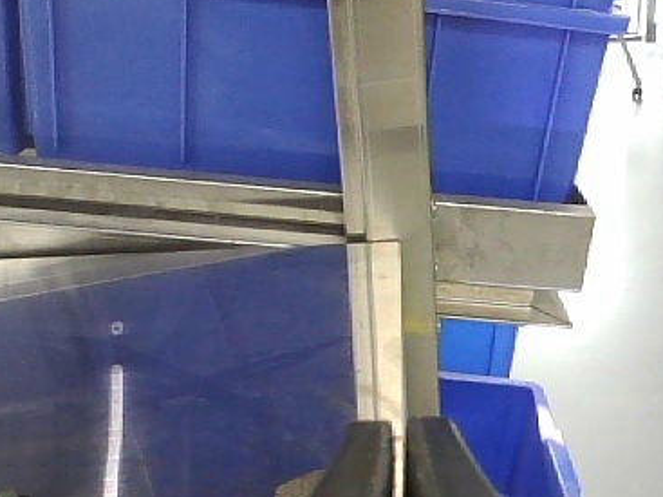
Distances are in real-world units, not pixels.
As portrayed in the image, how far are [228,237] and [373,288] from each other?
14.5 cm

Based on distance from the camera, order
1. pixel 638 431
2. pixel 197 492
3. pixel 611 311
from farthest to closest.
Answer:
pixel 611 311, pixel 638 431, pixel 197 492

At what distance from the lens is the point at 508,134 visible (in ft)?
2.307

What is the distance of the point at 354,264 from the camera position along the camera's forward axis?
1.968 ft

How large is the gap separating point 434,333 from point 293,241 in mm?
126

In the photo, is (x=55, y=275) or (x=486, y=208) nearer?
(x=55, y=275)

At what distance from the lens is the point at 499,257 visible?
69.3cm

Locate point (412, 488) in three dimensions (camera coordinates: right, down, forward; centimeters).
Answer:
(1.0, 2.8, 10.4)

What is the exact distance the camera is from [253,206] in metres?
0.683

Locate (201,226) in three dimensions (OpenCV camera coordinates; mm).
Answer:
(-96, -16, 674)

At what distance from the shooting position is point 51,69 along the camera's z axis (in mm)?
712

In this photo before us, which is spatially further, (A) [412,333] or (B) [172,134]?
(B) [172,134]

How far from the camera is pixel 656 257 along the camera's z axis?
98.45 inches

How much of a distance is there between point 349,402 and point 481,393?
0.860 m

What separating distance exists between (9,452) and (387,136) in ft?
1.026

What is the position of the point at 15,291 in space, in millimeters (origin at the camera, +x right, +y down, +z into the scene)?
(-204, 28, 598)

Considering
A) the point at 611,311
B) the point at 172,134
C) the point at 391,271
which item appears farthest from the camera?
the point at 611,311

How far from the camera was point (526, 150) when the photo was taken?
707 millimetres

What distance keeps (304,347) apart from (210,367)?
5.2cm

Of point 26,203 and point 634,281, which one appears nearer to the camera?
point 26,203

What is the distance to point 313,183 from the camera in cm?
68.9

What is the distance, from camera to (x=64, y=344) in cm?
52.4

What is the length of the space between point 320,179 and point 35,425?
1.111ft
